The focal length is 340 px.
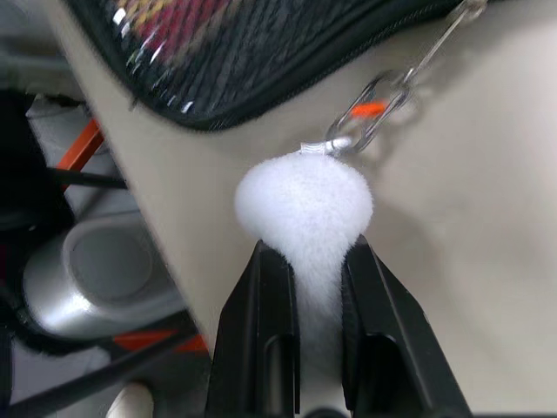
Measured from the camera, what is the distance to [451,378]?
0.189 ft

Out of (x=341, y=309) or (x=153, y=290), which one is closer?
(x=341, y=309)

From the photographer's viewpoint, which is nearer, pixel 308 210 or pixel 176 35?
pixel 308 210

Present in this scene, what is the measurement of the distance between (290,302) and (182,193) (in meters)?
0.09

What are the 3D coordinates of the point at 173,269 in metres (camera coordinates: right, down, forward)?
(-0.041, 0.025, 0.141)

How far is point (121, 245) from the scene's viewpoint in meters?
0.30

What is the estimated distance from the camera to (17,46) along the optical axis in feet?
0.97

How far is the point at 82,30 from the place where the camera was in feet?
0.44

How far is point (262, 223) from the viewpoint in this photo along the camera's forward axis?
0.08 metres

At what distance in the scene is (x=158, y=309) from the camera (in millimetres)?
309

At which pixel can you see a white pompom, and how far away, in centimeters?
[305, 205], 7.7 centimeters

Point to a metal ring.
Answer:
(365, 117)

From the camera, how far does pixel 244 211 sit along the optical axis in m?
0.09

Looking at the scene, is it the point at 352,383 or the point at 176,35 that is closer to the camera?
the point at 352,383

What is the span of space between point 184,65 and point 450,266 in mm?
117

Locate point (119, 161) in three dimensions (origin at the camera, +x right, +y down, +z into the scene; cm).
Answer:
(-6.7, -2.0, 14.9)

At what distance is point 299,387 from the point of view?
64 mm

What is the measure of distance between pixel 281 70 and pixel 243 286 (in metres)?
0.07

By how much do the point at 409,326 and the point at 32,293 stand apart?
284mm
